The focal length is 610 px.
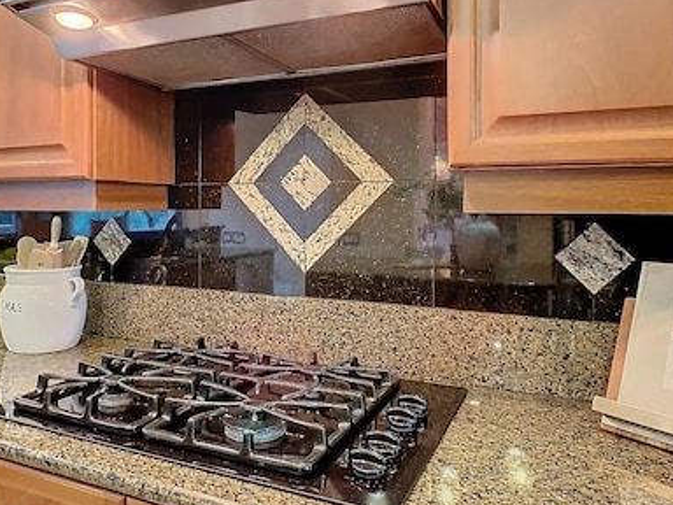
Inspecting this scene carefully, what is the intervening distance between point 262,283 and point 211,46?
2.01 ft

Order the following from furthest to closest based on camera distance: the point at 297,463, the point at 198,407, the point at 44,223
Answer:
the point at 44,223 → the point at 198,407 → the point at 297,463

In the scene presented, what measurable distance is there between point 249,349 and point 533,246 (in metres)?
0.73

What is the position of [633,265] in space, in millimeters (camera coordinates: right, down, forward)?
(569, 22, 1231)

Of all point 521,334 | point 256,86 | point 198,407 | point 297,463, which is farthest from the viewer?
point 256,86

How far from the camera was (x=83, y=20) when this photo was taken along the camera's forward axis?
121 centimetres

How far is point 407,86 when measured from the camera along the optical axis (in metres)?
1.39

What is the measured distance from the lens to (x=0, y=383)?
1302 mm

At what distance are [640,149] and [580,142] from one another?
80 millimetres

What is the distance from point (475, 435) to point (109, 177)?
97 centimetres

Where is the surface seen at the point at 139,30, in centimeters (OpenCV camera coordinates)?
(-41, -46, 121)

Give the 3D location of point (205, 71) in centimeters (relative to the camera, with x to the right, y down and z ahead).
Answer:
(-31, -44, 142)

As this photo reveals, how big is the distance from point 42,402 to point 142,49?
73cm

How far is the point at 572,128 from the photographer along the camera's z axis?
3.16 ft

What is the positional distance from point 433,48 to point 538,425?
0.76 meters

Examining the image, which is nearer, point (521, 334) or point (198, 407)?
point (198, 407)

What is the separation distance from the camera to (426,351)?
1.38m

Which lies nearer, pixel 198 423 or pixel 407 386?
pixel 198 423

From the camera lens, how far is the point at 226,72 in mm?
1446

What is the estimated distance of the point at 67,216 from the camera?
1812 millimetres

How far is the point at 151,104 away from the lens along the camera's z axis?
1.54 m

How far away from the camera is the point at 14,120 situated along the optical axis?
1412 millimetres
